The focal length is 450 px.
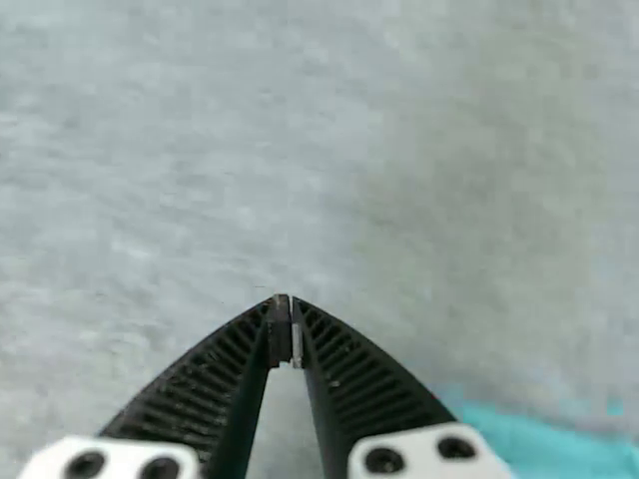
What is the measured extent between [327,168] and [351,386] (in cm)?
12.2

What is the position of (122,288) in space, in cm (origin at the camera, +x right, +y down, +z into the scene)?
(-7.5, 2.2, 18.5)

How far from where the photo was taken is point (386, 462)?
7.4 centimetres

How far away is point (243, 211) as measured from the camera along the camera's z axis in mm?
192

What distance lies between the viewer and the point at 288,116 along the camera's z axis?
19.3 centimetres

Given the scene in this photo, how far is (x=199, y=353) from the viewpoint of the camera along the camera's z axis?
0.10 m

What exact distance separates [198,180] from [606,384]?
21.6 cm

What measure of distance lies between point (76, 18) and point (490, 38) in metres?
0.17

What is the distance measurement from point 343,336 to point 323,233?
0.10 meters

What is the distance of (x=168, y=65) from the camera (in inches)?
7.12

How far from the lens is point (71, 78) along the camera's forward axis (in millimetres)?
176

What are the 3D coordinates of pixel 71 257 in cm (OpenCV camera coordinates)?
(-9.4, 1.0, 18.1)

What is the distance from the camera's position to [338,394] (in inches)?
3.49

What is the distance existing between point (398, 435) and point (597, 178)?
0.612 ft

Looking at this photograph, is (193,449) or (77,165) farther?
(77,165)

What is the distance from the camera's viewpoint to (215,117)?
18.7 cm

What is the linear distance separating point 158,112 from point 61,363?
10.8 centimetres

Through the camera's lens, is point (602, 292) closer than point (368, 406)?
No

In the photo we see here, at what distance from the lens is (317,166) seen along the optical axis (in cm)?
19.7

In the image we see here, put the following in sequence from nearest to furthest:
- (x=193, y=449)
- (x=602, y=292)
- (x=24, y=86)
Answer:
(x=193, y=449), (x=24, y=86), (x=602, y=292)

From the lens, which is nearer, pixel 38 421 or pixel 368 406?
pixel 368 406

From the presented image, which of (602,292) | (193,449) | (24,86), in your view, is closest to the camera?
(193,449)

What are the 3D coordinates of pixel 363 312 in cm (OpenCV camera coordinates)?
(2.5, 3.5, 20.3)
